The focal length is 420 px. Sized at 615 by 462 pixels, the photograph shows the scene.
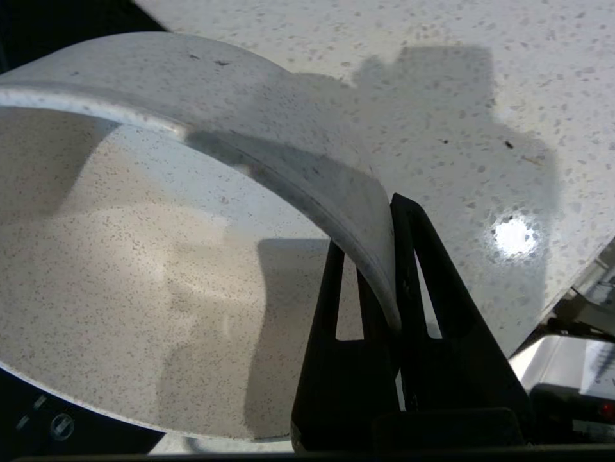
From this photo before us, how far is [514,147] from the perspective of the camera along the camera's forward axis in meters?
0.20

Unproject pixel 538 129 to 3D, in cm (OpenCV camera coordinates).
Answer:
(11.3, -4.9, 19.5)

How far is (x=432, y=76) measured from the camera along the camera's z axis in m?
0.21

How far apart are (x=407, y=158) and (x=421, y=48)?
5.9 centimetres

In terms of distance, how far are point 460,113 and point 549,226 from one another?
7.1 cm

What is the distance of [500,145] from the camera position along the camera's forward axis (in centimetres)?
20.0

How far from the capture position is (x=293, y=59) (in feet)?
0.77

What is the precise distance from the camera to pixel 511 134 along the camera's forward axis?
0.20m

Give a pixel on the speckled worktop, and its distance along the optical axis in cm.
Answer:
(571, 96), 19.2 cm

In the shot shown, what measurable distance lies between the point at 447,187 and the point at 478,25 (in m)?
0.08

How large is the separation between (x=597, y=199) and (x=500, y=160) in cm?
4.8

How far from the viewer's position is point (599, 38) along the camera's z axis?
0.19 metres

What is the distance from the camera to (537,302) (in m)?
0.19

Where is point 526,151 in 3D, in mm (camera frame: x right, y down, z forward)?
(107, -39, 196)

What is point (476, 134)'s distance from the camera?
203 mm
